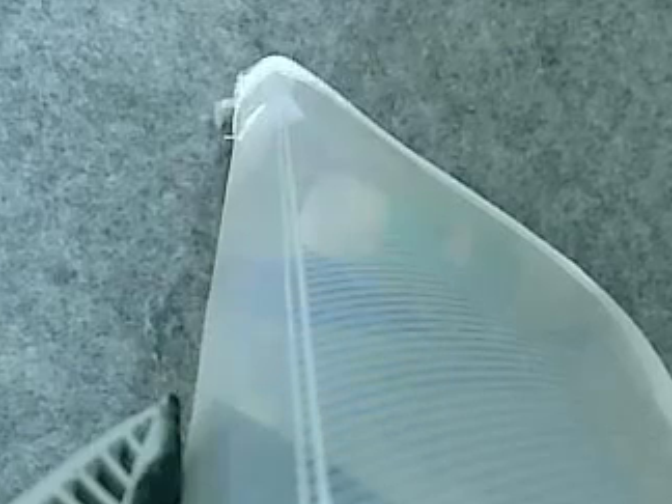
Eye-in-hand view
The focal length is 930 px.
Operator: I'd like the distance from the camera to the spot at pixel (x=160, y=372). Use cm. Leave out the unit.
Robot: 24.6
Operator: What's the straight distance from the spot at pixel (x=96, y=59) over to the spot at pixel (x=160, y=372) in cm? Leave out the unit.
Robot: 8.5
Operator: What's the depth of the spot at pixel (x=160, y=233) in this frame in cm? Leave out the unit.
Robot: 25.0
